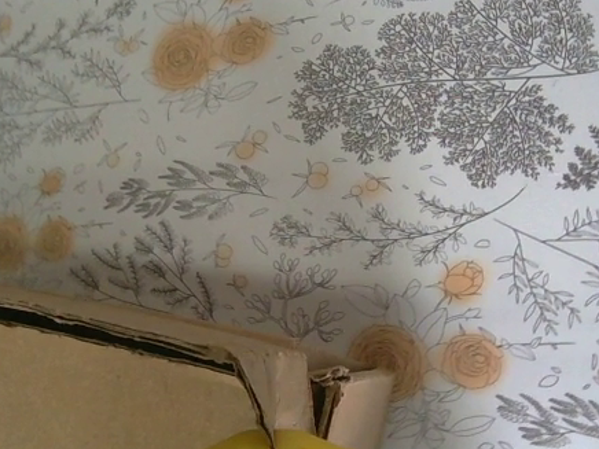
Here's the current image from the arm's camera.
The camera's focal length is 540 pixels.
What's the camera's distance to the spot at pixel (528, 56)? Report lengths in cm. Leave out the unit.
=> 28
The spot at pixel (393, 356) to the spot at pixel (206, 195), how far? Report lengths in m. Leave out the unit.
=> 0.14
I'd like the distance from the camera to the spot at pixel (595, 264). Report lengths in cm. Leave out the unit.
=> 26
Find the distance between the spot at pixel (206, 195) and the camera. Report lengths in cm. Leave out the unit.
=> 31
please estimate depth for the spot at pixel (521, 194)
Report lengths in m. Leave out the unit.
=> 0.27
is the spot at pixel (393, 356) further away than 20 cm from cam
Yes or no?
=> yes
